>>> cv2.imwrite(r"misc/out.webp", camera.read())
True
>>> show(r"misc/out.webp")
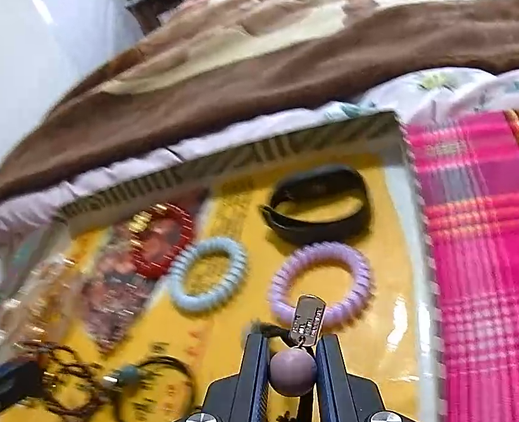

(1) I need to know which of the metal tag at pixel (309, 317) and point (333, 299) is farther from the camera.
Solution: Point (333, 299) is further away.
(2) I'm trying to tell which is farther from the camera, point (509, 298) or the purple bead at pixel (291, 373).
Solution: It's point (509, 298).
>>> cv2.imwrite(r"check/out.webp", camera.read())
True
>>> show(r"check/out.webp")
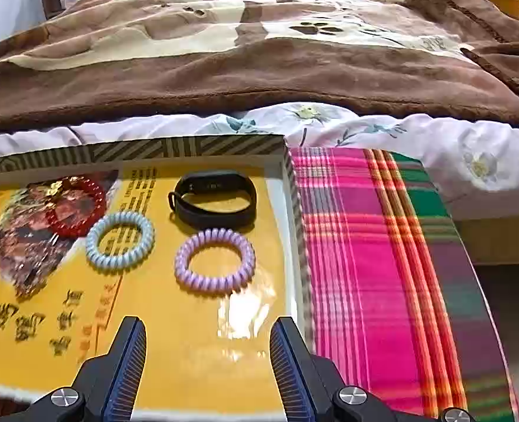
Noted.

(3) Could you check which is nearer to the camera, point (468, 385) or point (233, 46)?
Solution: Point (468, 385), it seems.
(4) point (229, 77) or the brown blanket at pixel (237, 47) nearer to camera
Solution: Point (229, 77) is in front.
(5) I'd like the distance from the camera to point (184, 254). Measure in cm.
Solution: 23.8 cm or so.
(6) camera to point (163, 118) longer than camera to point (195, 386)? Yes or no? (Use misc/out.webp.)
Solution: yes
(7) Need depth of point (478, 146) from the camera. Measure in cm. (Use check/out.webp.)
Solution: Depth: 48.9 cm.
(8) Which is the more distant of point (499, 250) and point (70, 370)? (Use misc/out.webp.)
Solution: point (70, 370)
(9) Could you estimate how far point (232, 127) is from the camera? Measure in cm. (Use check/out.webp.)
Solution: 47.0 cm, roughly.
